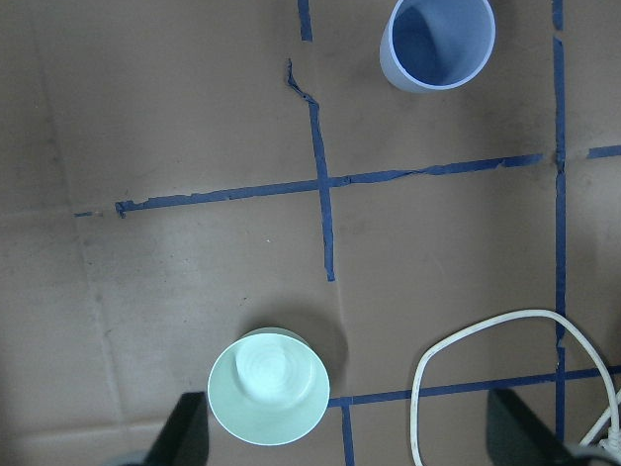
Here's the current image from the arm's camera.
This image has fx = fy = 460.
The vector from the mint-green bowl located at x=268, y=388 to point x=104, y=399 has a length of 178 mm.
Going straight from point x=559, y=126 to point x=241, y=148 covers 314 mm.
Along the camera's viewing axis, the mint-green bowl located at x=268, y=388 is 492 mm out.
The Euclidean distance from point x=553, y=260 to point x=465, y=226 measures 102 mm.
Of point x=103, y=443 and point x=106, y=38, nearest the camera position is point x=106, y=38.
